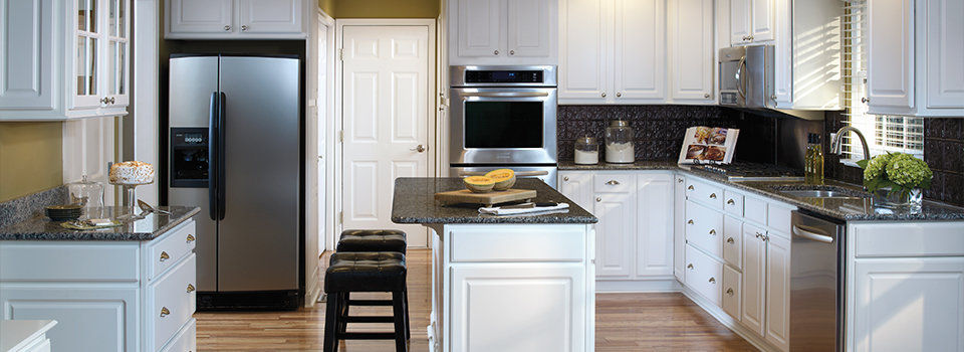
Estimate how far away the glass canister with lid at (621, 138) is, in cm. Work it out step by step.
Edges: (619, 119), (619, 163)
Actual size: about 29.8 cm
Apparent size = 163 - 119 = 44 px
Focal length: about 890 px
Distance = focal length * actual size / apparent size = 890 * 29.8 / 44 = 602.8 cm
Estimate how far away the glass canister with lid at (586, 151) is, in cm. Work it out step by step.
Edges: (586, 135), (586, 165)
Actual size: about 19.9 cm
Apparent size = 165 - 135 = 30 px
Distance = focal length * actual size / apparent size = 890 * 19.9 / 30 = 590.4 cm
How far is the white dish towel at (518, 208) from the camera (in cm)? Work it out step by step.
Edges: (478, 212), (569, 205)
Actual size: about 35.1 cm
Apparent size = sqrt((569 - 478)^2 + (212 - 205)^2) = 91 px
Distance = focal length * actual size / apparent size = 890 * 35.1 / 91 = 343.3 cm
